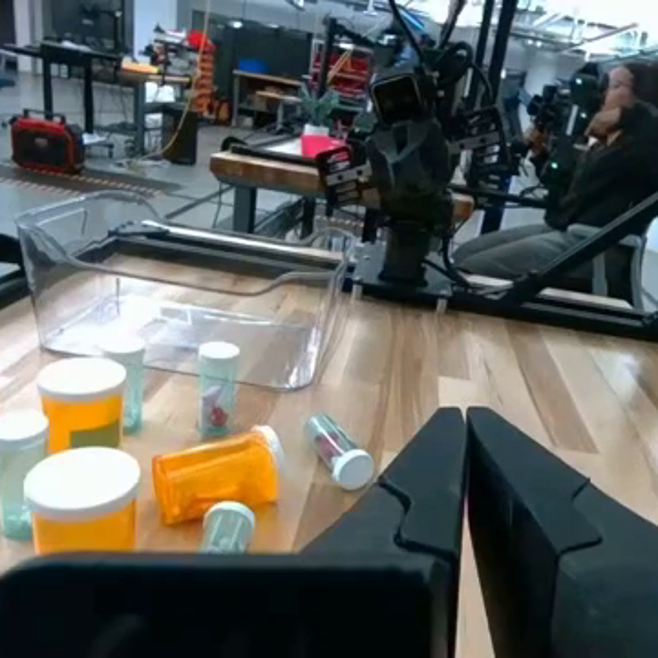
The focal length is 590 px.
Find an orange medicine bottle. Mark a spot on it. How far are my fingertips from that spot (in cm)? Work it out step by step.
Where the fingertips would meet: pixel (473, 437), depth ~ 11.0 cm
Orange medicine bottle: pixel (209, 474), depth ~ 33.9 cm
Ahead = object depth - fingertip depth = 33.9 - 11.0 = 22.9 cm
Right of the fingertips ~ -13.0 cm
Down from the fingertips ~ 6.2 cm
Total distance = sqrt(ahead**2 + right**2 + down**2) = sqrt(22.9**2 + (-13.0)**2 + 6.2**2) = 27.1 cm
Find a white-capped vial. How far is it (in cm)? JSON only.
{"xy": [348, 459], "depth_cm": 35.7}
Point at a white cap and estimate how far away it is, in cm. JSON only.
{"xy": [83, 481], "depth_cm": 25.5}
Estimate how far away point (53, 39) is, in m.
4.726
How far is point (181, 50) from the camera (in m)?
4.768
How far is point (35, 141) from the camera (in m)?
4.525
